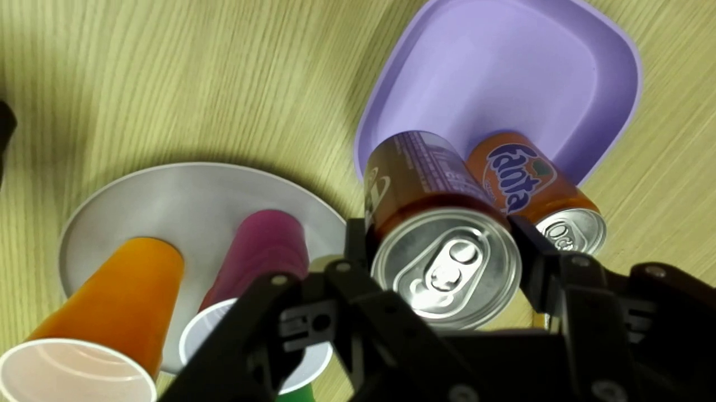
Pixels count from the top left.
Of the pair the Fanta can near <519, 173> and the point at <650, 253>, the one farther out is the point at <650, 253>.
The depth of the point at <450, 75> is twenty-nine centimetres.
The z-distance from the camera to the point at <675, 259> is forty-two centimetres.
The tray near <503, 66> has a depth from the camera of twenty-nine centimetres.
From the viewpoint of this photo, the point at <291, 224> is thirty-three centimetres away.
